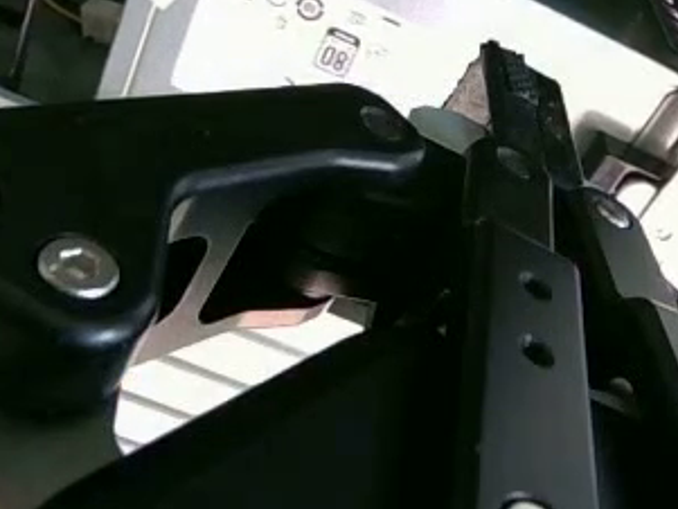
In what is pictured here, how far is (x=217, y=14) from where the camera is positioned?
0.709 ft

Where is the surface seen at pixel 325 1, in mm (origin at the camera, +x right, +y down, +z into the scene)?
(-3, -61, 210)

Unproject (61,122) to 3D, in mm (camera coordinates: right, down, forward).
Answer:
(-28, -14, 95)

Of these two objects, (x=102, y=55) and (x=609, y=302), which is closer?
(x=609, y=302)

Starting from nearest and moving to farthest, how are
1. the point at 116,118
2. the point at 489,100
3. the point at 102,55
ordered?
the point at 116,118 → the point at 489,100 → the point at 102,55

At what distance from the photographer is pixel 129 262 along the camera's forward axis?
0.082 metres

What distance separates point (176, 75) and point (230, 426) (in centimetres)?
16.5

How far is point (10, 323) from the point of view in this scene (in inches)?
2.91

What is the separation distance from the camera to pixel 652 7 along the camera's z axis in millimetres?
239

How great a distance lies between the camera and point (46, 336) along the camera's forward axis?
0.074m

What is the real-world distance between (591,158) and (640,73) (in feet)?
0.082

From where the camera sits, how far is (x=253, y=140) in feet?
0.339

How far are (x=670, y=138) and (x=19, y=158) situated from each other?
0.569 ft

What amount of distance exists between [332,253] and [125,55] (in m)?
0.132

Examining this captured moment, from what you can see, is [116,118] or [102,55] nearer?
[116,118]

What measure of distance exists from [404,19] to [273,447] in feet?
0.504

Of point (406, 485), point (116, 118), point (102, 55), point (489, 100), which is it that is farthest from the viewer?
point (102, 55)

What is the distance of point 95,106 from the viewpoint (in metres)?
0.100

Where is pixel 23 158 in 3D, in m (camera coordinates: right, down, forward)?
(-0.030, -0.009, 0.088)

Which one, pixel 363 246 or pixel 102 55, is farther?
pixel 102 55

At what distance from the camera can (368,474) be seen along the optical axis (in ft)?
0.253

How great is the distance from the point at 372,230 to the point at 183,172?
2.9 centimetres

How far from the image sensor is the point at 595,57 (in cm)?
20.8
